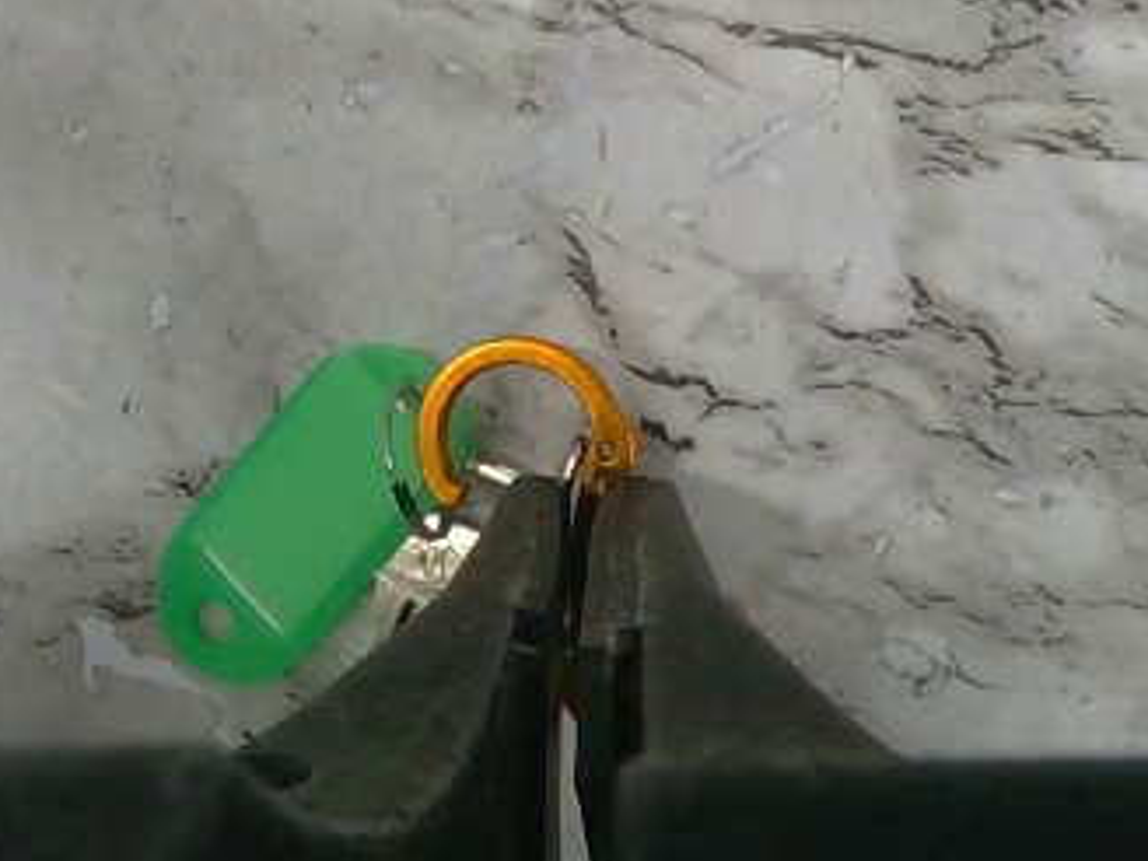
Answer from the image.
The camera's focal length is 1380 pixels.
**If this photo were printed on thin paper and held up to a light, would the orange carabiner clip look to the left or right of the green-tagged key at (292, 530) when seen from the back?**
Left

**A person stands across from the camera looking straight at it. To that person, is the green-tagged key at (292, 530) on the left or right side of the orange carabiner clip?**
Right

